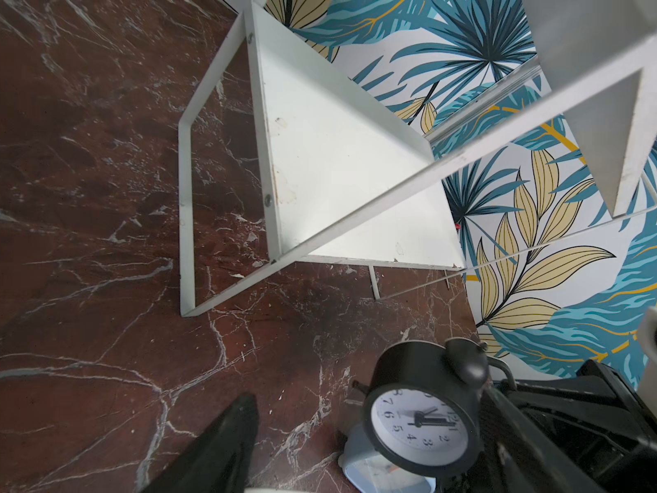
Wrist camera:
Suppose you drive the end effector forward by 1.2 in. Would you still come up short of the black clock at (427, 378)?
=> Yes
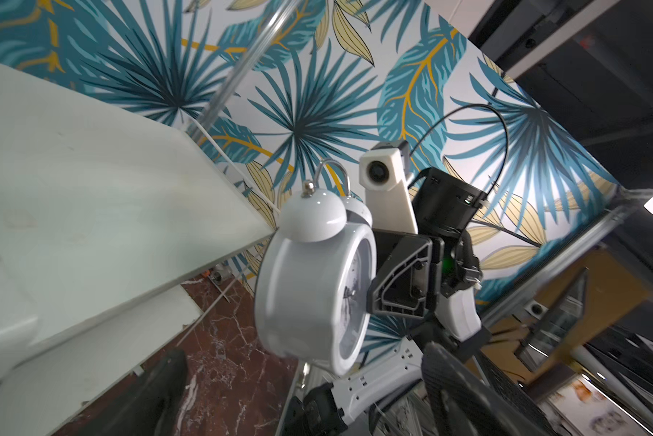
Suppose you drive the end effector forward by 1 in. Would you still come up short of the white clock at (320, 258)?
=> Yes
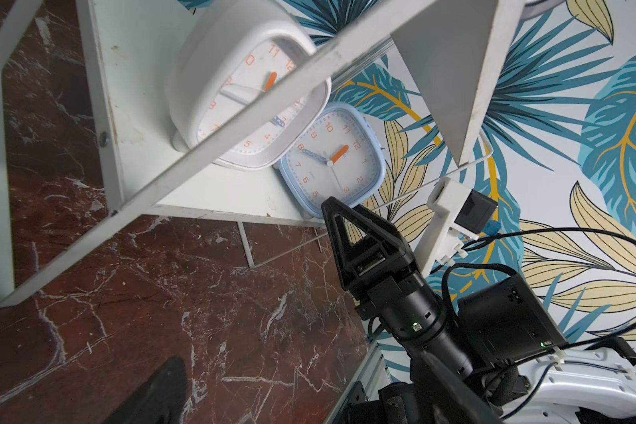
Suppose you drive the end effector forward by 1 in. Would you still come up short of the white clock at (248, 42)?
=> Yes
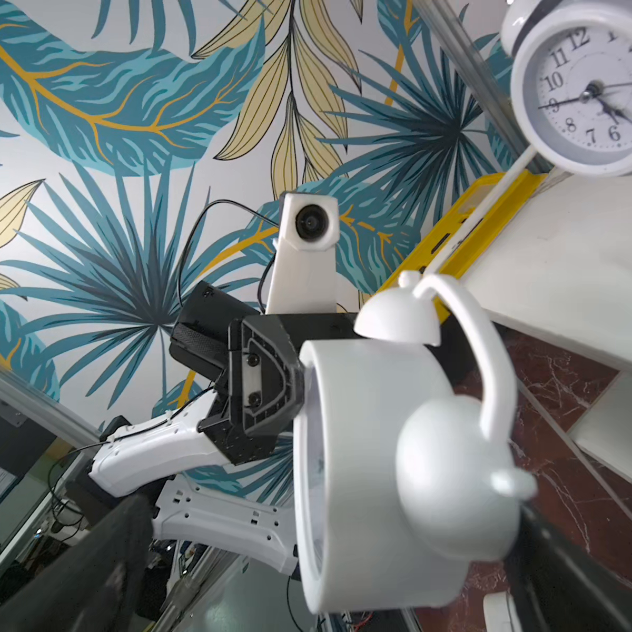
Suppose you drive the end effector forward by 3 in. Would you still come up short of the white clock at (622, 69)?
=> Yes
